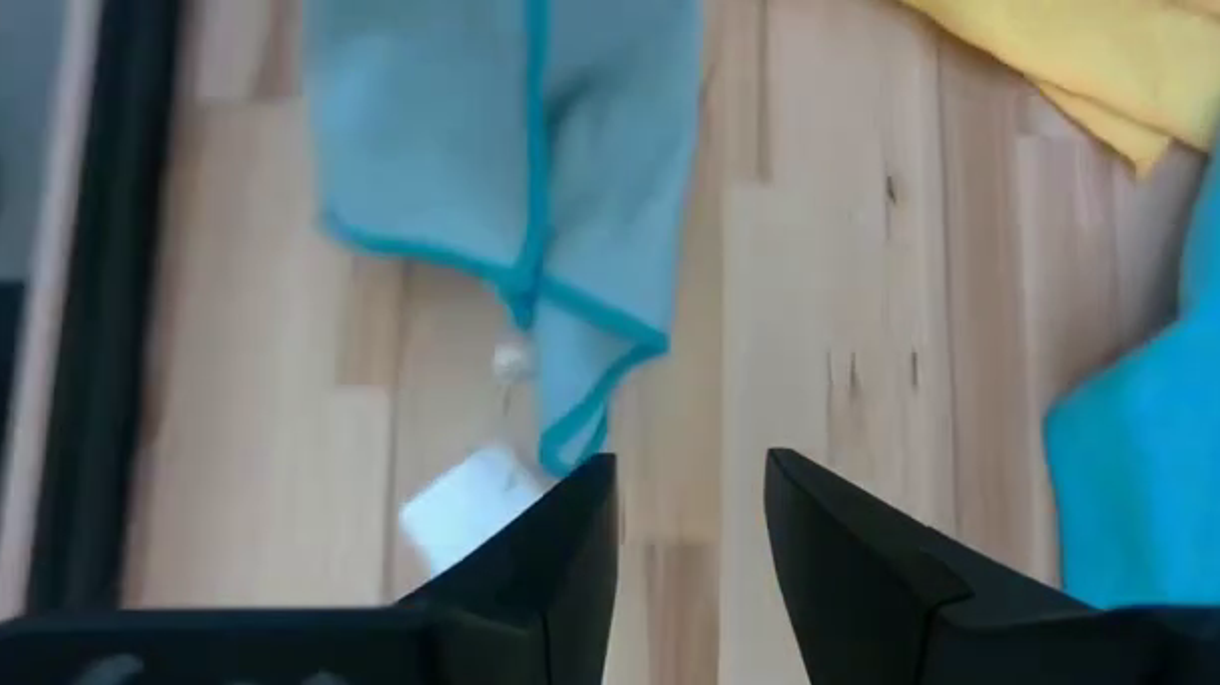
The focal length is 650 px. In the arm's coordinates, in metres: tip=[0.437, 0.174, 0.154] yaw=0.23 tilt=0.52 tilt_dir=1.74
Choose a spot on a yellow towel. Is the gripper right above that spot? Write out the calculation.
Yellow towel: pixel (1140, 63)
Going straight down, the gripper lands at: (642, 480)
Offset right in the image: about 0.220 m
Offset up in the image: about 0.181 m
Image right, in the arm's axes = (cos(yaw), sin(yaw)) = (cos(0.23), sin(0.23)) = (0.974, 0.228)
Image up, in the arm's axes = (-sin(yaw), cos(yaw)) = (-0.228, 0.974)
Move = offset right * image right + offset up * image up = 0.220 * (0.974, 0.228) + 0.181 * (-0.228, 0.974) = (0.173, 0.226) m
Target = tip + move = (0.437, 0.174) + (0.173, 0.226) = (0.610, 0.400) m
Length of the move = sqrt(0.173^2 + 0.226^2) = 0.285 m
Lined up (within 0.02 m)? 0.285 >= 0.02, so no
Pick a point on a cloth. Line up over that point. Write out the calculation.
Cloth: pixel (483, 87)
Going straight down, the gripper lands at: (642, 480)
Offset right in the image: about -0.054 m
Offset up in the image: about 0.121 m
Image right, in the arm's axes = (cos(yaw), sin(yaw)) = (cos(0.23), sin(0.23)) = (0.974, 0.228)
Image up, in the arm's axes = (-sin(yaw), cos(yaw)) = (-0.228, 0.974)
Move = offset right * image right + offset up * image up = -0.054 * (0.974, 0.228) + 0.121 * (-0.228, 0.974) = (-0.080, 0.106) m
Target = tip + move = (0.437, 0.174) + (-0.080, 0.106) = (0.357, 0.280) m
Length of the move = sqrt((-0.080)^2 + 0.106^2) = 0.133 m
Lined up before moving (within 0.02 m)? 0.133 >= 0.02, so no
